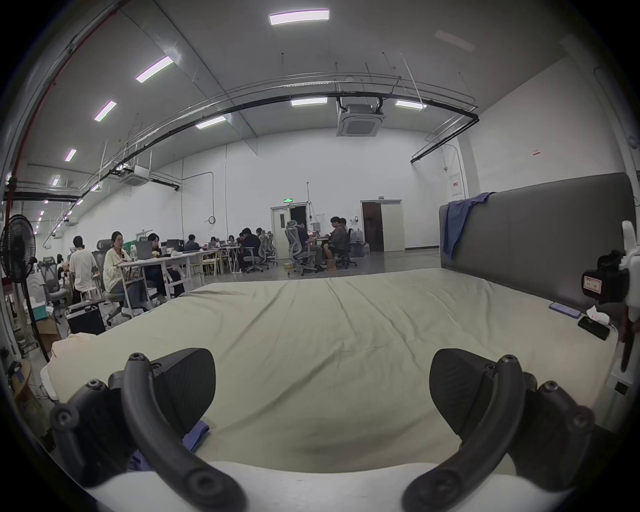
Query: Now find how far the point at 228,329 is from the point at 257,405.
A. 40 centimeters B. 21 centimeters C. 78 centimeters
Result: A
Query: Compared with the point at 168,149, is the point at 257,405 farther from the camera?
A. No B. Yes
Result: A
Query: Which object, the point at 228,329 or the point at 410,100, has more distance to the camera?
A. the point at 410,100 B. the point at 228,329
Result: A
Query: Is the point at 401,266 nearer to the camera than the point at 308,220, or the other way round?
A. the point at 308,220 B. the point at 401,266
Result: B
